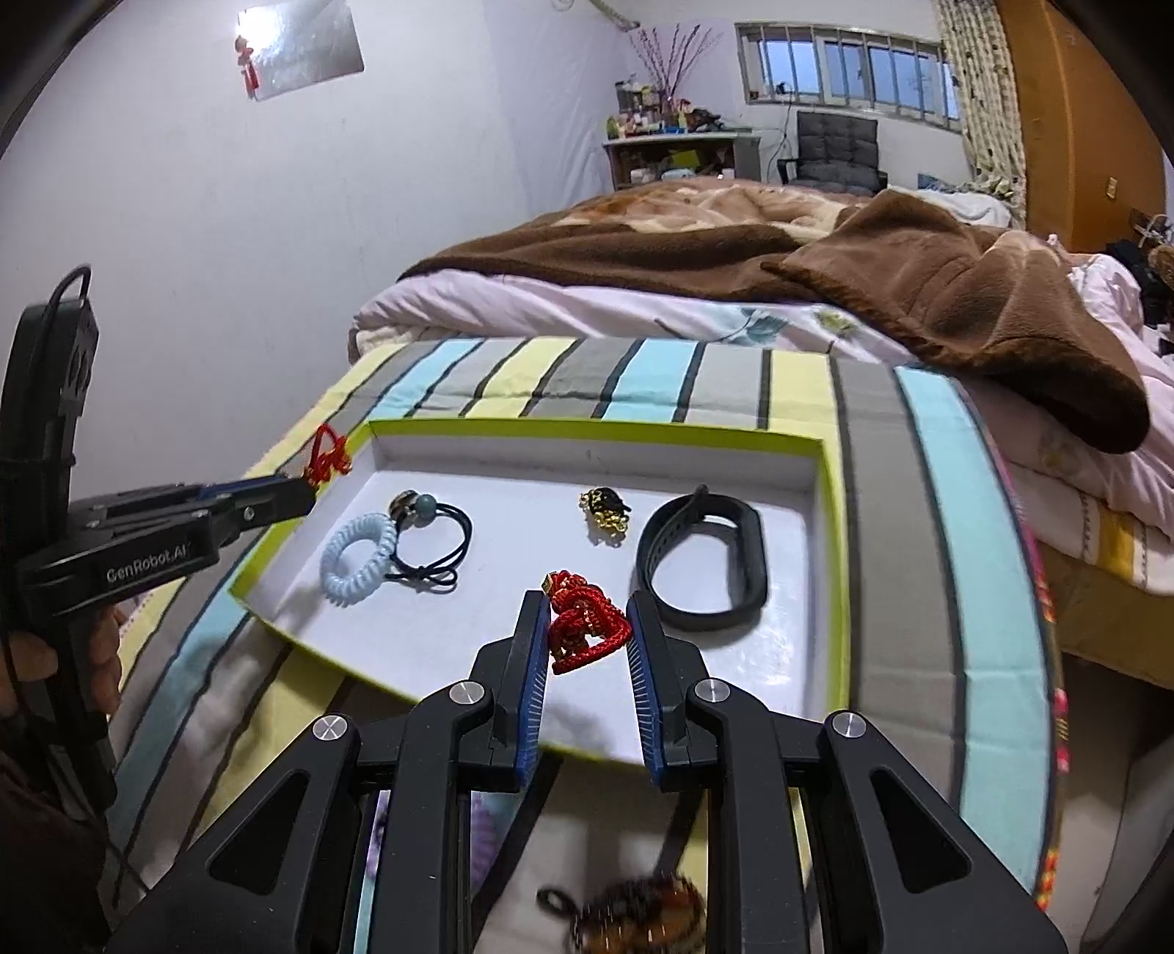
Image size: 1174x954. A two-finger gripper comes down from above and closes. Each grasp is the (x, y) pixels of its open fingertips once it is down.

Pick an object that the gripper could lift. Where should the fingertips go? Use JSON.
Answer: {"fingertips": [[614, 561], [787, 567]]}

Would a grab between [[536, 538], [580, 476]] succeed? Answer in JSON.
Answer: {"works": false, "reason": "misses"}

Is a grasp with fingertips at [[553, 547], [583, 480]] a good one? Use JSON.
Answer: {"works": false, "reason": "misses"}

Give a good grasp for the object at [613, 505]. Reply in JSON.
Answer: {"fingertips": [[597, 555], [621, 484]]}

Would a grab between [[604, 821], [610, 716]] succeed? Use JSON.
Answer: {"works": true}

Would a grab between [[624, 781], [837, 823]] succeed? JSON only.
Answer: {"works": false, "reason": "finger_hits_object"}

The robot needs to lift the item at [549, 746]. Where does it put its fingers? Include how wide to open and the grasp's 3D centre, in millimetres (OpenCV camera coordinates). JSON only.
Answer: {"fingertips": [[592, 801], [609, 735]], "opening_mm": 25, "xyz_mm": [6, 93, 132]}

